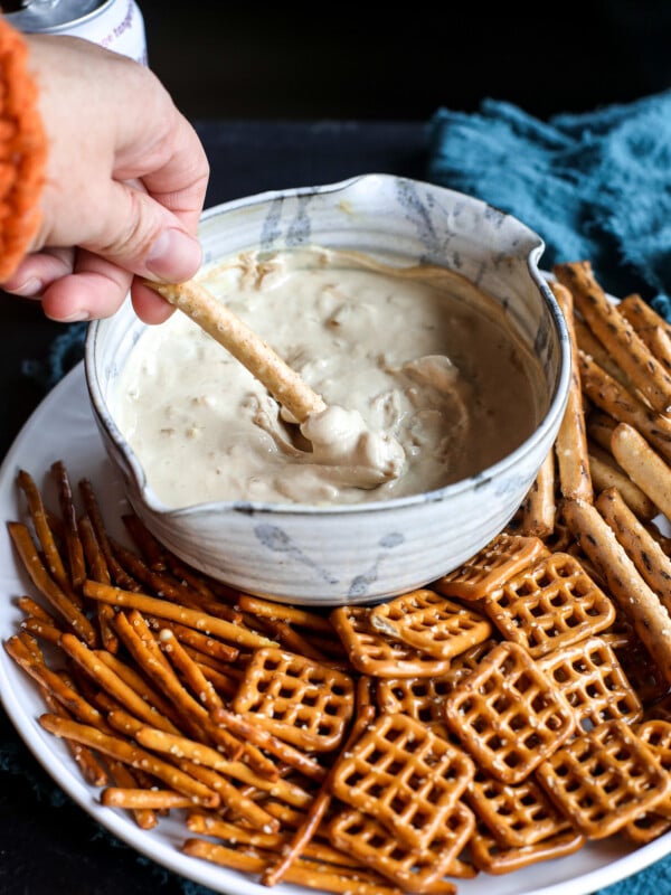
how wide the dip in bowl @ [367, 363] is (cm)? 14.8 cm
how wide the square waffle pretzel @ [403, 778] is (cm)? 3.2 cm
how wide the speckled ceramic bowl @ [377, 527] is (cm)? 12.9 cm
Need the farther of the square waffle pretzel @ [403, 778] and the creamy dip @ [353, 355] from the camera. The creamy dip
What length does the creamy dip @ [353, 355] have (cm)? 13.5 cm
